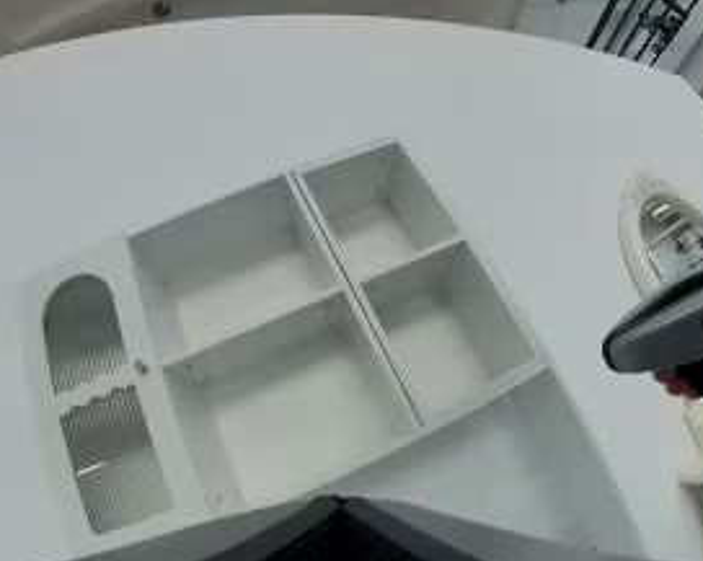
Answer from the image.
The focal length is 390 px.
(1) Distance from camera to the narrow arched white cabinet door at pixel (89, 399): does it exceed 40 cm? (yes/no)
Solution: Yes.
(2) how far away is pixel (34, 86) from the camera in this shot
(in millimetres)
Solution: Approx. 1367 mm.
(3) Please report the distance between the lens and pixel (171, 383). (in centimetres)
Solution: Approx. 70 cm.
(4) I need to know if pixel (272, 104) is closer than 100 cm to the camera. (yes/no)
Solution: No.
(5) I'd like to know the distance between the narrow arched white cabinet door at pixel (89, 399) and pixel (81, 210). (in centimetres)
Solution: Approx. 73 cm.
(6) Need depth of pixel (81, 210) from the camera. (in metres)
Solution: Approx. 1.09 m.
